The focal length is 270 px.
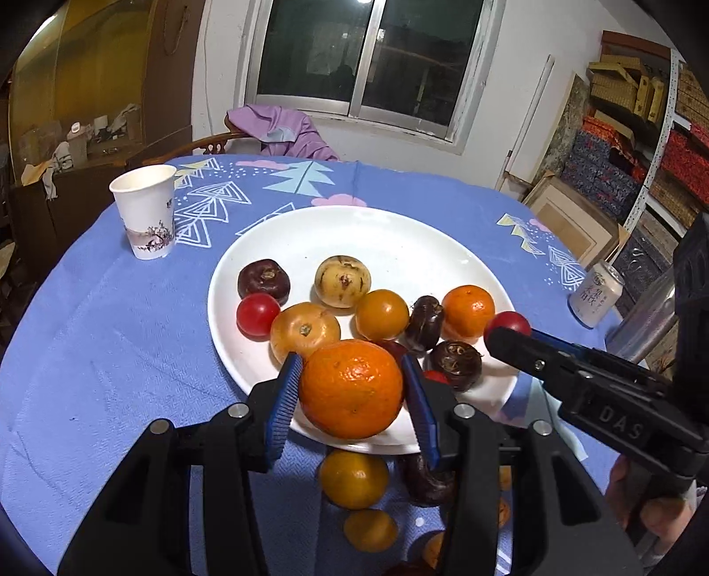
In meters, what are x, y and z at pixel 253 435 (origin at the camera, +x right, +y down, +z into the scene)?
(-0.029, 0.042, 0.069)

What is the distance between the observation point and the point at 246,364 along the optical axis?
0.15 m

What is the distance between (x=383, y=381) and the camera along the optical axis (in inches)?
4.10

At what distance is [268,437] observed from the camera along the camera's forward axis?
0.227 ft

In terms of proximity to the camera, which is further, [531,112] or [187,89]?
[531,112]

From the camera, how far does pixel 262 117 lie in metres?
0.85

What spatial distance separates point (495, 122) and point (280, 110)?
1067 mm

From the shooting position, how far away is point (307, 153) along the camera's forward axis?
85.6cm

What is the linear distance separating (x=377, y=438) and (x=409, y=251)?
20.9cm

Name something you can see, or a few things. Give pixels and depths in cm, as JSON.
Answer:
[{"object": "purple garment", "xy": [283, 129], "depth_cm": 85.4}, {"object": "white plate", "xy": [354, 231], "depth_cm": 29.3}, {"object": "paper cup", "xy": [144, 212], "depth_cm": 19.2}, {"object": "red fruit", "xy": [509, 319], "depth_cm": 14.4}]

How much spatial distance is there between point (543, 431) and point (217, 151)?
3.887ft

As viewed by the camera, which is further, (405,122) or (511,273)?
(405,122)

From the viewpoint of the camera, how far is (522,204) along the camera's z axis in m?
0.56

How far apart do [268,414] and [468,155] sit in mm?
1523

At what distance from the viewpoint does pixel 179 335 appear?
17.9 cm

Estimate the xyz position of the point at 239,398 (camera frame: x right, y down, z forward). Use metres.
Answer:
(-0.073, 0.070, 0.159)

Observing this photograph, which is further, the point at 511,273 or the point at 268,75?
the point at 268,75

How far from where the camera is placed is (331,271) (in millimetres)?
198
